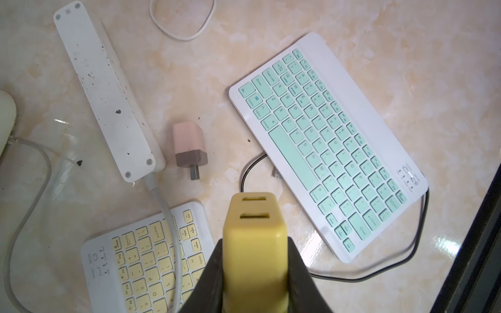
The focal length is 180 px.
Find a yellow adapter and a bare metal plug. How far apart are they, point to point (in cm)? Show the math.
Yellow adapter: pixel (255, 216), depth ~ 7.4 cm
Bare metal plug: pixel (276, 173), depth ~ 22.7 cm
Gap across the image ~ 3.0 cm
Depth gap = 22.7 - 7.4 = 15.3 cm
Straight-line distance = sqrt(gap across the image**2 + depth gap**2) = sqrt(3.0**2 + 15.3**2) = 15.6 cm
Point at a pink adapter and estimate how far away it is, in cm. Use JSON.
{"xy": [188, 138], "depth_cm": 18.8}
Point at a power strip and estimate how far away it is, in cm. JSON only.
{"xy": [108, 89], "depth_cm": 20.5}
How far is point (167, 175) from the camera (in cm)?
22.3
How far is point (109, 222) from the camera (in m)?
0.21
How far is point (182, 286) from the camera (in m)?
0.20
